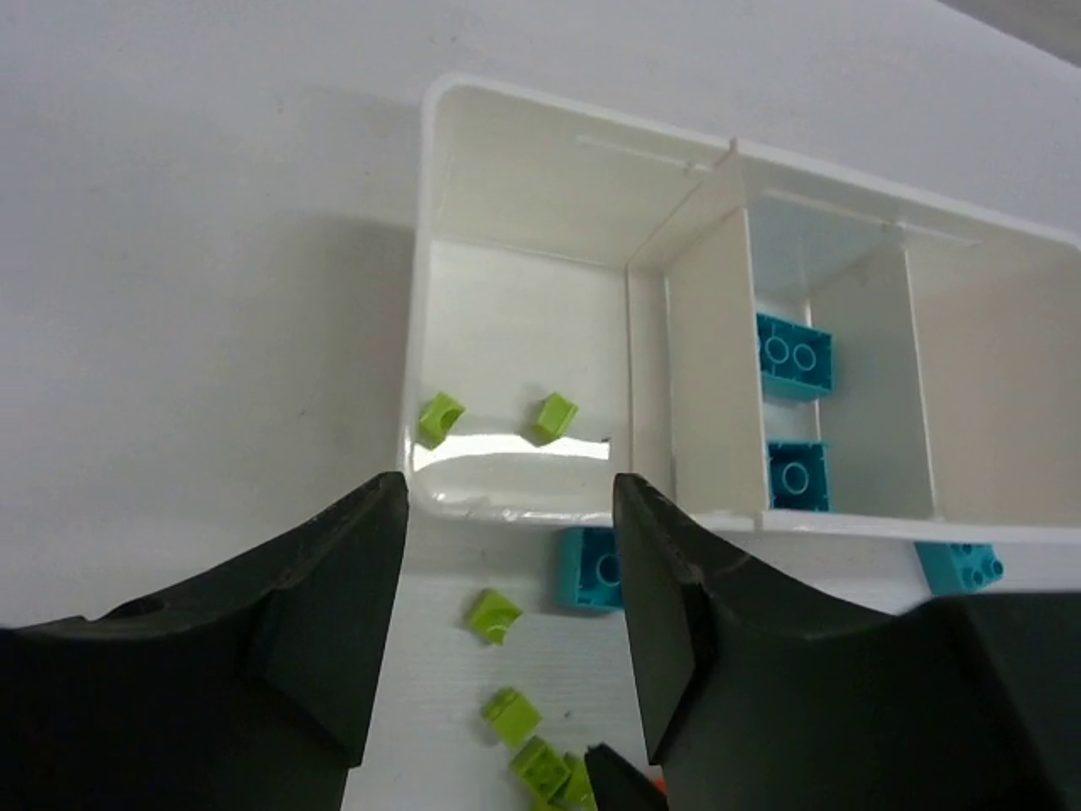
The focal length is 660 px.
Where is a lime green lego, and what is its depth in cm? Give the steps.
Position in the image: (509, 713)
Opposite edges: (493, 697), (530, 734)
Apparent span = sqrt((530 - 493)^2 + (734 - 697)^2) = 52 px
Real span: about 2.0 cm
Depth = focal length * real span / apparent span = 660 * 2.0 / 52 = 25.4 cm
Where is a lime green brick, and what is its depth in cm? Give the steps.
Position in the image: (558, 413)
Opposite edges: (541, 440), (565, 397)
Apparent span = sqrt((565 - 541)^2 + (440 - 397)^2) = 49 px
Real span: about 2.1 cm
Depth = focal length * real span / apparent span = 660 * 2.1 / 49 = 28.3 cm
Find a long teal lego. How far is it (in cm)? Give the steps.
Position in the image: (955, 566)
Opposite edges: (923, 569), (1004, 569)
Apparent span = 1004 - 923 = 81 px
Real span: about 4.1 cm
Depth = focal length * real span / apparent span = 660 * 4.1 / 81 = 33.4 cm
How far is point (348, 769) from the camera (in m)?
0.10
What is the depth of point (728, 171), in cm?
25.2
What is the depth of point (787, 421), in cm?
33.5
